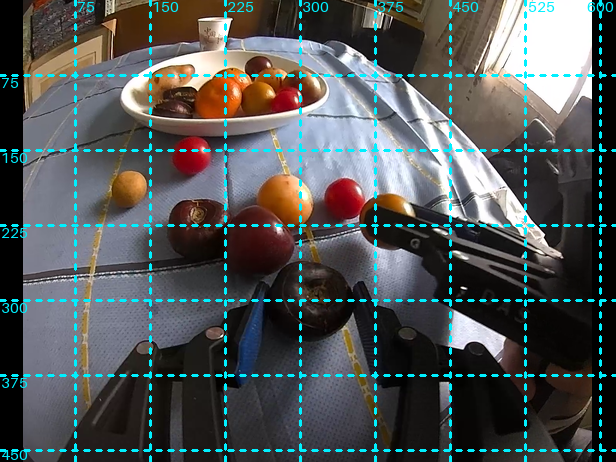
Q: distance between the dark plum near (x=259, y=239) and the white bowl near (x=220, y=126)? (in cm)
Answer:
11.3
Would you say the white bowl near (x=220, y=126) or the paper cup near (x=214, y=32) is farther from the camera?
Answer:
paper cup
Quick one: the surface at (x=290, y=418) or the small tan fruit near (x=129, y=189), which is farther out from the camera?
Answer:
small tan fruit near (x=129, y=189)
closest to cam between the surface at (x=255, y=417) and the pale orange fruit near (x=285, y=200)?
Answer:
surface at (x=255, y=417)
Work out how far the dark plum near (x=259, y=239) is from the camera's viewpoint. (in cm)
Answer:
12.1
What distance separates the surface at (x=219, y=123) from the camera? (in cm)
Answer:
16.9
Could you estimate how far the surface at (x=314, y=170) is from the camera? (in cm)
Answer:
21.2
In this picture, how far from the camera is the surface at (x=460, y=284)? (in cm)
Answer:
7.0
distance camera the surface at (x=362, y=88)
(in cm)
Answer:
35.8
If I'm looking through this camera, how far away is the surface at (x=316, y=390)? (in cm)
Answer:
10.6
